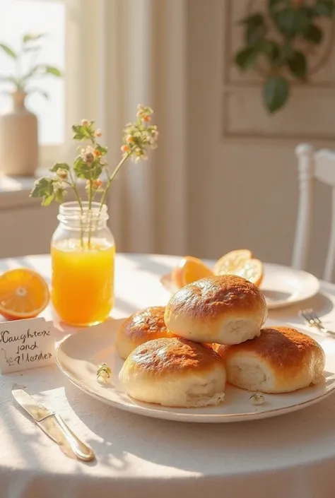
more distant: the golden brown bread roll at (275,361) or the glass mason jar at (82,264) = The glass mason jar
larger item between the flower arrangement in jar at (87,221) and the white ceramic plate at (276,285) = The flower arrangement in jar
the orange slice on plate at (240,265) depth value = 1.4 m
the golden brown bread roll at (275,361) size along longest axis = 0.1 m
